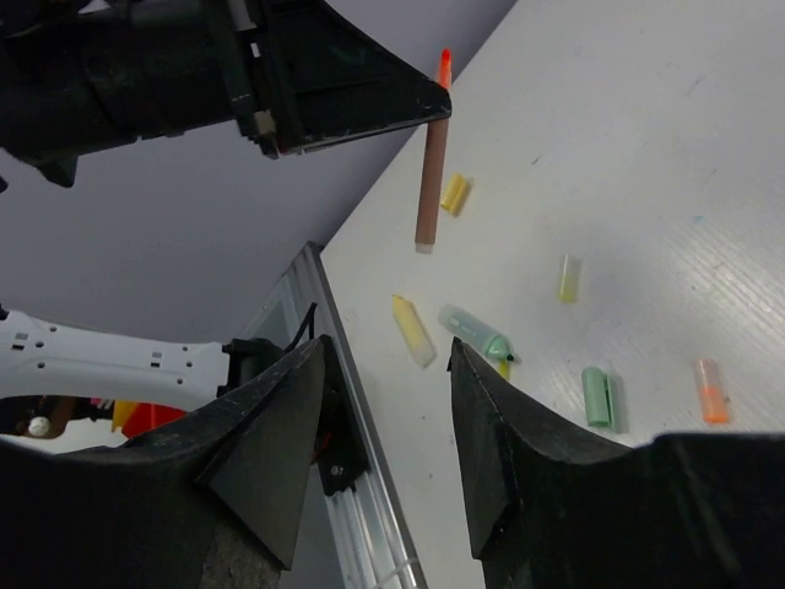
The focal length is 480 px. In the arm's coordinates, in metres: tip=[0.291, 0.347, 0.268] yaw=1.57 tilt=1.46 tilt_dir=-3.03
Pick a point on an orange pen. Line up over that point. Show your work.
Orange pen: at (437, 129)
Spot straight below the gripper: (687, 465)
Offset right in the picture ≈ -0.007 m
Offset up in the picture ≈ 0.136 m
Picture right, in the arm's axes = (cos(yaw), sin(yaw)) = (cos(1.57), sin(1.57)) = (0.001, 1.000)
Picture up, in the arm's axes = (-sin(yaw), cos(yaw)) = (-1.000, 0.001)
Move = offset right × picture right + offset up × picture up = -0.007 × (0.001, 1.000) + 0.136 × (-1.000, 0.001) = (-0.136, -0.007) m
Goal = tip + move = (0.291, 0.347) + (-0.136, -0.007) = (0.155, 0.340) m
Distance to move = √((-0.136)² + (-0.007)²) = 0.136 m
Already lined up (within 0.02 m)? 0.136 ≥ 0.02, so no
